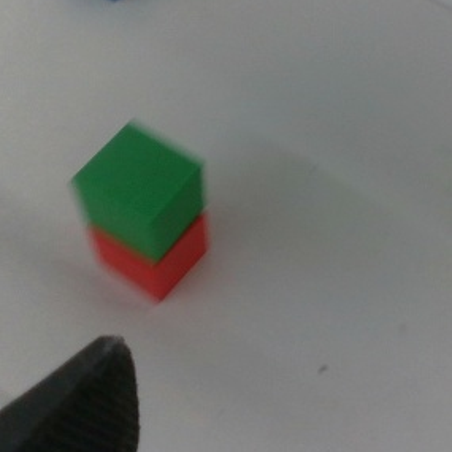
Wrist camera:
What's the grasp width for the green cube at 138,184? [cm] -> Approx. 6.7 centimeters
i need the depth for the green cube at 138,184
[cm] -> Approx. 38.8 centimeters
